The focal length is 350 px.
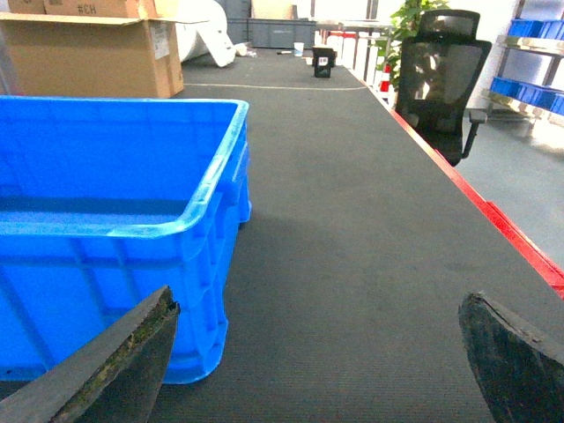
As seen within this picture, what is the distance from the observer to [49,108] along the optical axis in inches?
19.27

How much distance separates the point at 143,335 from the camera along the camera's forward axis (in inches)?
3.18

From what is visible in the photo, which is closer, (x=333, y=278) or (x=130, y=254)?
(x=130, y=254)

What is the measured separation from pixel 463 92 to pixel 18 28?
7.035 feet

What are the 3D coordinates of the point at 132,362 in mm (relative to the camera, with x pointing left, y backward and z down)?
(34, -76, 31)

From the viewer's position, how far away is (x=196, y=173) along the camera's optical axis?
536mm

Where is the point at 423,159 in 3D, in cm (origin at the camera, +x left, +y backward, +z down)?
(-30.7, -80.7, -13.4)

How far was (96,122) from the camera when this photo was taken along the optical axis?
0.498 m

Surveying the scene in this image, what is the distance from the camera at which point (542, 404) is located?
0.239 feet

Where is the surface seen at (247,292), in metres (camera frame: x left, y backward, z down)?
(0.049, -0.412, 0.086)

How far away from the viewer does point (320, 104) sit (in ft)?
4.055

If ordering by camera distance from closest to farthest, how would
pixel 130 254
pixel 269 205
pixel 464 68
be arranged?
pixel 130 254 → pixel 269 205 → pixel 464 68

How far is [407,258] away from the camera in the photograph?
48.0 cm

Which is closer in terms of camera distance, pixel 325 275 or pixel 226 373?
pixel 226 373

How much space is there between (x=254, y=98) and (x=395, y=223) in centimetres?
90.1

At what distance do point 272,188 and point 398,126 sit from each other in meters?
0.561

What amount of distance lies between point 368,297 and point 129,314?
0.356 m

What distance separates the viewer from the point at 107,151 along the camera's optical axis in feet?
1.708

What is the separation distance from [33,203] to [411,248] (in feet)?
1.916

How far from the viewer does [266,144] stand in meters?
0.872

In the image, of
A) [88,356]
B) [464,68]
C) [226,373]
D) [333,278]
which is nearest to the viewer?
[88,356]

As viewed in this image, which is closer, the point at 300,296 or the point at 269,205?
the point at 300,296

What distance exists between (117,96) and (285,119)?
56.4 cm
